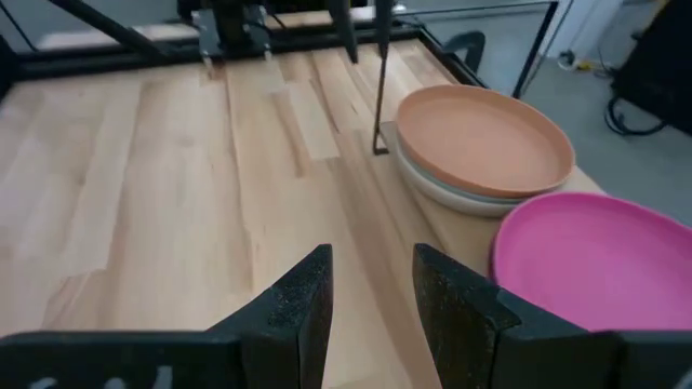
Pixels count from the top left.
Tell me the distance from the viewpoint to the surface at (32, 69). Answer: 584 mm
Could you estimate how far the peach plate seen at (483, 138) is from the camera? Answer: 411 mm
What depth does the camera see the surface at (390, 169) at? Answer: 464 mm
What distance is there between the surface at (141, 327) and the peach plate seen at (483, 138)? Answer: 406 mm
